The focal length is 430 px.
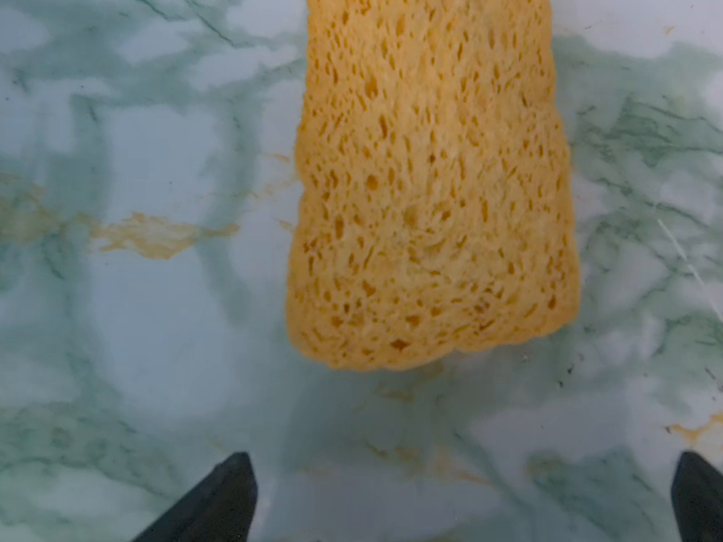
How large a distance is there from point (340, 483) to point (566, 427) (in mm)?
59

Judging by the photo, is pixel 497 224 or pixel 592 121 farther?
pixel 592 121

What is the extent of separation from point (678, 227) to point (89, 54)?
0.171 m

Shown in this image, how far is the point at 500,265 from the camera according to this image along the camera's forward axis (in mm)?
81

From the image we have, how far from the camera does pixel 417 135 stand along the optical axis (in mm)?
86

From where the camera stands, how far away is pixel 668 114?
104mm

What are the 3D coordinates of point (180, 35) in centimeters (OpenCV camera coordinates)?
(-4.9, -6.3, 13.2)

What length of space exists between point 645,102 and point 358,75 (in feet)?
0.271

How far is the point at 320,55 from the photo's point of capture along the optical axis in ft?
0.299

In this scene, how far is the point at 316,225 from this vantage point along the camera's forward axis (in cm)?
8.9

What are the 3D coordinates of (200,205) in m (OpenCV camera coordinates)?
(-0.041, -0.017, 0.128)

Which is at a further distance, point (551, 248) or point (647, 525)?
point (647, 525)

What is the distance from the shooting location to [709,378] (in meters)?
0.100

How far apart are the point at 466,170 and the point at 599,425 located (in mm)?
73

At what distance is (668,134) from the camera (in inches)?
4.08

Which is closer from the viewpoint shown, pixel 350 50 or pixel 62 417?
pixel 350 50

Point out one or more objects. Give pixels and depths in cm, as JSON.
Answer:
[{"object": "loose tan sponge", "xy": [432, 139], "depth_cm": 8.6}]

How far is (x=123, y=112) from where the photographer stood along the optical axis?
0.438ft
